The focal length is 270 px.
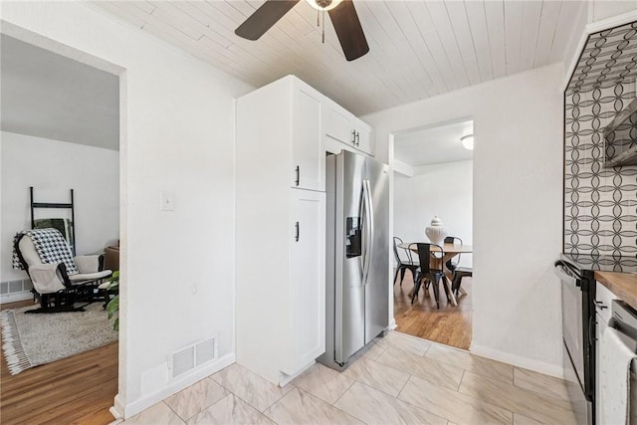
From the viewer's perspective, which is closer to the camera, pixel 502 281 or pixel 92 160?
pixel 502 281

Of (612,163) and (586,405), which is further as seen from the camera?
(612,163)

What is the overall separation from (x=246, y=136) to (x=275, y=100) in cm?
41

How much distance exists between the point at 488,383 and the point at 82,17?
358 cm

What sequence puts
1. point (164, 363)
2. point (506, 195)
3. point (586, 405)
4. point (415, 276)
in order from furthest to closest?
1. point (415, 276)
2. point (506, 195)
3. point (164, 363)
4. point (586, 405)

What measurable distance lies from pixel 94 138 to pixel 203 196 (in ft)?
12.0

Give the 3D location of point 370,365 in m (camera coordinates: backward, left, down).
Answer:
(-2.23, -0.44, 1.29)

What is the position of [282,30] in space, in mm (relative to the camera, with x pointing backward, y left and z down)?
(-1752, 240, -1204)

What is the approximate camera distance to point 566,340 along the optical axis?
1.83m

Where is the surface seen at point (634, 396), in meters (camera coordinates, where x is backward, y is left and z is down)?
(-0.88, -1.05, 0.61)

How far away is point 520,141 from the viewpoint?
227 cm

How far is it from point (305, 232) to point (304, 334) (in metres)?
0.78

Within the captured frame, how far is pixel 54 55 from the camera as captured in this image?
6.81ft

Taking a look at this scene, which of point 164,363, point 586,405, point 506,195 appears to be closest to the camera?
point 586,405

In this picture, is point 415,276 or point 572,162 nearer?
point 572,162

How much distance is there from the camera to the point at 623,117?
5.30 feet

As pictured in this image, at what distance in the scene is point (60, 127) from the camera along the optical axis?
3777 millimetres

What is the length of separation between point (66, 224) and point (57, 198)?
45cm

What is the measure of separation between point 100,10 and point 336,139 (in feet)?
5.82

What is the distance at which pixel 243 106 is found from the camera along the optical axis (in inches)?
89.1

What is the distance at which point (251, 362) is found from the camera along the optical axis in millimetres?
2156

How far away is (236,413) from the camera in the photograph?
1.67 metres

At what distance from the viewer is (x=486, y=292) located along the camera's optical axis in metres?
2.40
